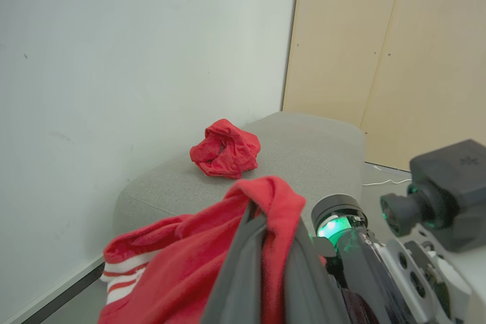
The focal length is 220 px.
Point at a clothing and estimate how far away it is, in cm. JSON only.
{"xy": [223, 155], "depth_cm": 50.6}
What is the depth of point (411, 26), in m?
1.10
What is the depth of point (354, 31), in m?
1.22
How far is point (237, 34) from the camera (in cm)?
99.2
